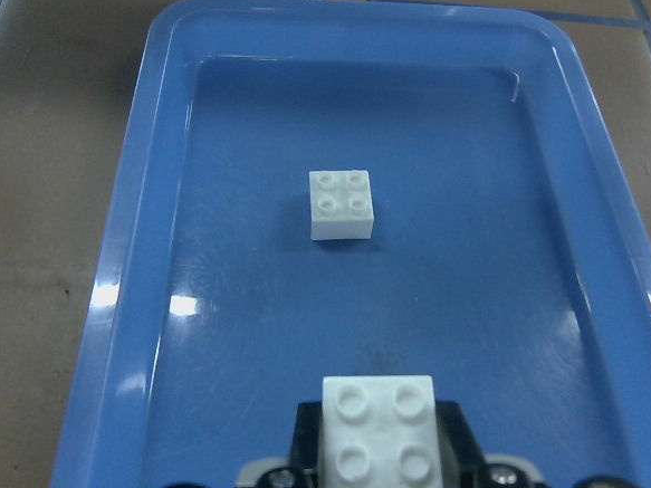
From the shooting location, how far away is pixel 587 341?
256 mm

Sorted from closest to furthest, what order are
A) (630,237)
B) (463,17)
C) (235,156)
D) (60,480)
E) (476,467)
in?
(476,467)
(60,480)
(630,237)
(235,156)
(463,17)

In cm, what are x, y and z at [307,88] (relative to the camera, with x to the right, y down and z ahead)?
(-1.2, -10.2, 33.8)

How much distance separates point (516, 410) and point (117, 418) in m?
0.177

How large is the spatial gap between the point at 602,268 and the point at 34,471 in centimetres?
28.2

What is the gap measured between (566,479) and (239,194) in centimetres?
21.5

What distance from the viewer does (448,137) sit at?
32.2 cm

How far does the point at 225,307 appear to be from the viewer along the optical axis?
259 mm

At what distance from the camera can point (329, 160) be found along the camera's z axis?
12.19 inches

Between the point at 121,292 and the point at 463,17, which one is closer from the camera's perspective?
the point at 121,292

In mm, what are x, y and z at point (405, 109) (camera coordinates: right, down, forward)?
(52, -87, 333)

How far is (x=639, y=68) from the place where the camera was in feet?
1.200

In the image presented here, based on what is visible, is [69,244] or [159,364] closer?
[159,364]

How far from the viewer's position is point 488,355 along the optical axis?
9.88 inches

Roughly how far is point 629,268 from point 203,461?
0.220 meters

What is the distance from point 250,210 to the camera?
0.289 metres

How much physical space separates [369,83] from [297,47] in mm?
53

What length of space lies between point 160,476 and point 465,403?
13.8 cm

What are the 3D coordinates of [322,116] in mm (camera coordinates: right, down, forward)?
(-2, -81, 327)

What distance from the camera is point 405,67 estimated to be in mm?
352

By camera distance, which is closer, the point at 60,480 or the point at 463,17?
the point at 60,480

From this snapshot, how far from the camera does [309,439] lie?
0.439 feet

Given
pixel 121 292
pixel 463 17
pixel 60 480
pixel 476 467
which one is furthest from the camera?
pixel 463 17
